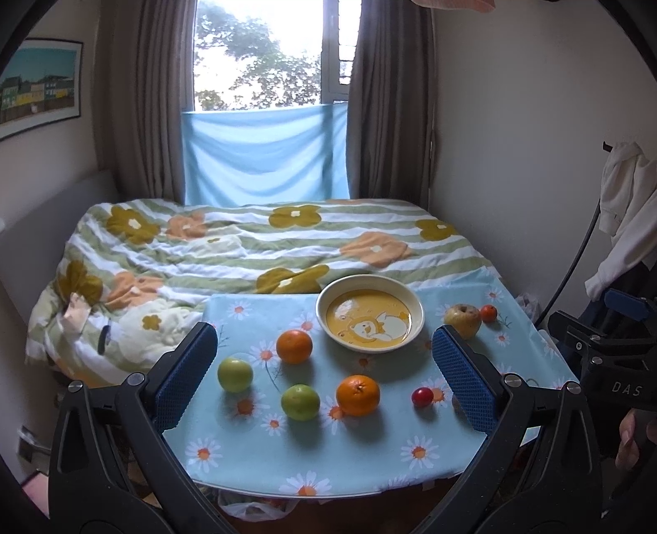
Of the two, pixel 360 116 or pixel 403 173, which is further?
pixel 403 173

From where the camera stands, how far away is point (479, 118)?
952 mm

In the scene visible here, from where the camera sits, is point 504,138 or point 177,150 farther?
point 177,150

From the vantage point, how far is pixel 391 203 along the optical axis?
1467mm

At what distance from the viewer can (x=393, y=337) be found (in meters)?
0.426

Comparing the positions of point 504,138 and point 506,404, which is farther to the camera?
point 504,138

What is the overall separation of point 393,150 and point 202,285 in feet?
4.347

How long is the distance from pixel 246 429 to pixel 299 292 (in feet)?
1.715

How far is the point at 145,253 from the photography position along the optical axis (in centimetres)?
93.0

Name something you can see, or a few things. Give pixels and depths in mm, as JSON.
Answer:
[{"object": "cream bowl", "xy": [415, 298], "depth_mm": 473}]

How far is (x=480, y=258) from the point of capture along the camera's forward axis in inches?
35.38

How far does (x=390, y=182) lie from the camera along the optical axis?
61.86 inches

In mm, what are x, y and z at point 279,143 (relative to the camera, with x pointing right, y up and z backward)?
(-310, 787, -1477)

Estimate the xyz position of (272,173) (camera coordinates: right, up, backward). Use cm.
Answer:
(-36.7, 60.9, -156.8)

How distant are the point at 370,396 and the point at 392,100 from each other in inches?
61.65

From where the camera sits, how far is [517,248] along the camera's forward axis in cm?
89.7

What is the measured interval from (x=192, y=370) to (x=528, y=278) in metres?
1.181

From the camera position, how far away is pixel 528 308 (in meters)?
0.796
